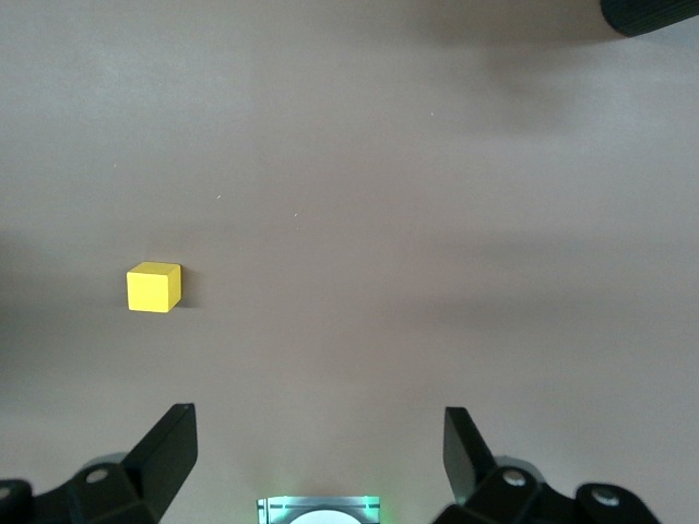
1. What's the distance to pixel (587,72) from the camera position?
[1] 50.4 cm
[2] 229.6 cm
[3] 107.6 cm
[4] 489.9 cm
[1] 50.4 cm
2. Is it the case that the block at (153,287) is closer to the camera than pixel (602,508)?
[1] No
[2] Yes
[1] No
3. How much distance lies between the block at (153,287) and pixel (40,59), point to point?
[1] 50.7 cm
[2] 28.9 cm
[2] 28.9 cm
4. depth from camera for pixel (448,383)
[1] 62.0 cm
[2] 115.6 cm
[1] 62.0 cm
